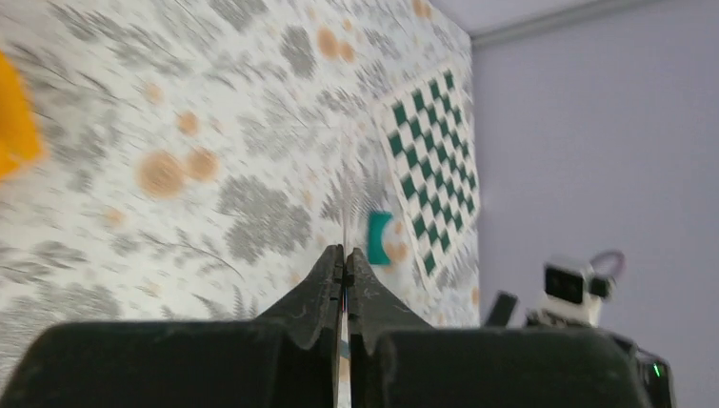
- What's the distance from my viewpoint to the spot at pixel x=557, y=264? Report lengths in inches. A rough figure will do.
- 17 in
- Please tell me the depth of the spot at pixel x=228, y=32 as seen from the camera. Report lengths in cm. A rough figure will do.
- 40 cm
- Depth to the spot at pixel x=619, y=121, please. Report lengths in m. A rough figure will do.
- 0.78 m
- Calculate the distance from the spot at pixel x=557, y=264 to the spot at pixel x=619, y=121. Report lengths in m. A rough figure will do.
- 0.50 m
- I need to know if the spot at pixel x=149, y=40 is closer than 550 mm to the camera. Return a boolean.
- true
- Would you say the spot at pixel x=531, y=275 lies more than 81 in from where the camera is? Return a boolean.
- false
